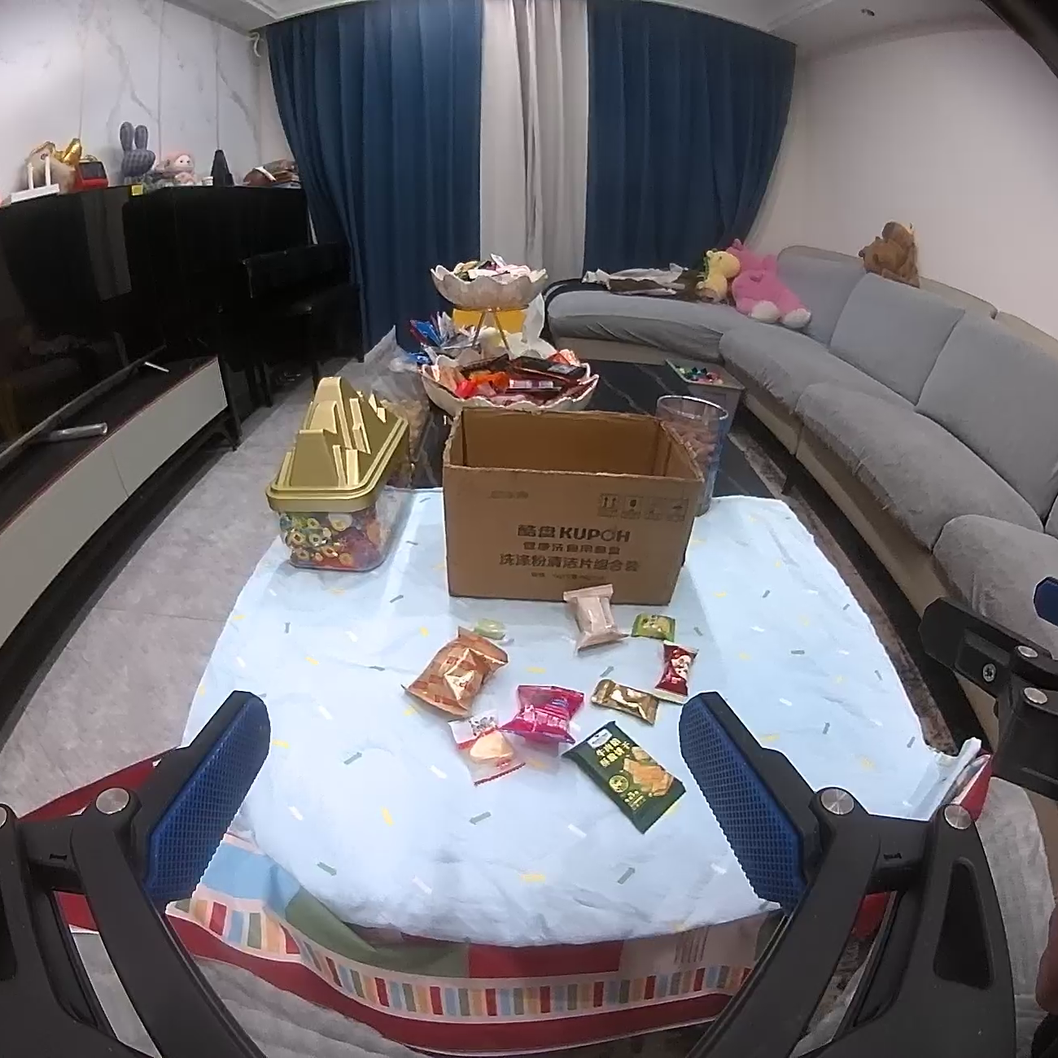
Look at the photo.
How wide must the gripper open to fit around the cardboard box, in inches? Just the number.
9.0

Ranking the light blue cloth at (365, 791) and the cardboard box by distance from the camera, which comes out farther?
cardboard box

